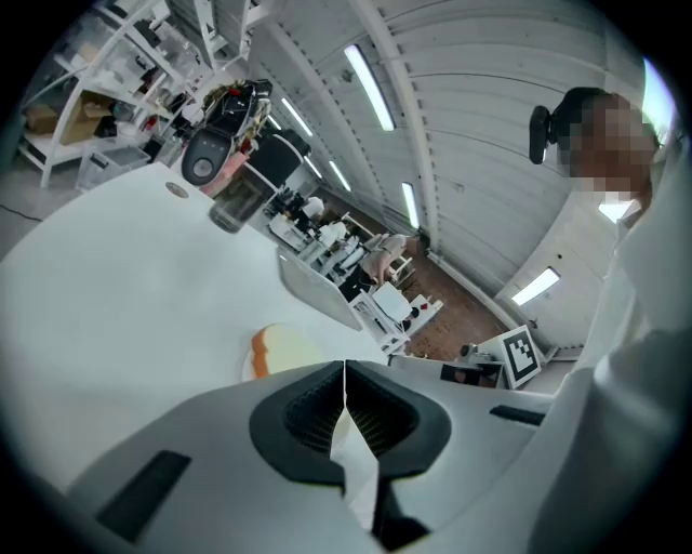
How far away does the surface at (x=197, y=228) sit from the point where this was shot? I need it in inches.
9.0
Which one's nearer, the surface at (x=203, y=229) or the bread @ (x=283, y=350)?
bread @ (x=283, y=350)
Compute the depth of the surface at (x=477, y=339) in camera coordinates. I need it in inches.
117.1
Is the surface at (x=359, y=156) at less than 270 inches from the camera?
yes
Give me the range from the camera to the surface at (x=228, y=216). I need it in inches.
11.5
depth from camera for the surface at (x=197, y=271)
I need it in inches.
7.0
